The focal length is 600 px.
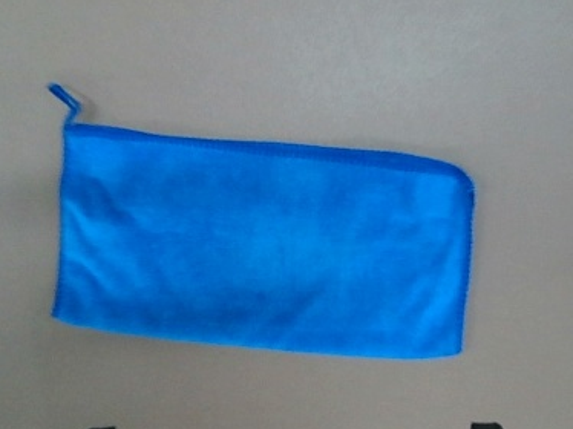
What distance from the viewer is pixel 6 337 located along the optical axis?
443 mm

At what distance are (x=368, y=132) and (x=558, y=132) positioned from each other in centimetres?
13.5

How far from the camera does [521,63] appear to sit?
0.397m

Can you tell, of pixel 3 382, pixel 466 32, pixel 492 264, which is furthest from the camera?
pixel 3 382

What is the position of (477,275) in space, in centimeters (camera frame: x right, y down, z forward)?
(13.9, 4.4, 42.3)

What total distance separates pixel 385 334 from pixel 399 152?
0.438 feet

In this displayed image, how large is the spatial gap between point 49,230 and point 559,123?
366mm

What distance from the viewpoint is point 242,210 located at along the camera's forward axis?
1.380 feet

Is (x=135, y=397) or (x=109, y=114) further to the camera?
(x=135, y=397)

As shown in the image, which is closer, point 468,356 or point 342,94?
point 342,94

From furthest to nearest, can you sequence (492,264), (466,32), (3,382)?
(3,382) > (492,264) > (466,32)

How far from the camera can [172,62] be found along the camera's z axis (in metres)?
0.406

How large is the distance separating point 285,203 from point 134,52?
143mm

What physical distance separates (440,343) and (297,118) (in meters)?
0.194

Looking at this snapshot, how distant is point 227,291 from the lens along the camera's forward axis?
43.1 cm

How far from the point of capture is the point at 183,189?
0.419 m

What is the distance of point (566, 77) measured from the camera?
1.303 ft

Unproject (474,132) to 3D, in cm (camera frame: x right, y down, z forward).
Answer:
(13.1, -5.7, 40.6)

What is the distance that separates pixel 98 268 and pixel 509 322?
0.301 m

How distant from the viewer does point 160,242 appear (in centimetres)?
42.7

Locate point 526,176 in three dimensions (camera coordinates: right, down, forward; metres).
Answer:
(0.171, -0.027, 0.409)

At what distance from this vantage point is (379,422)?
443 mm

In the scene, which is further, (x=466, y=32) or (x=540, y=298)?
(x=540, y=298)
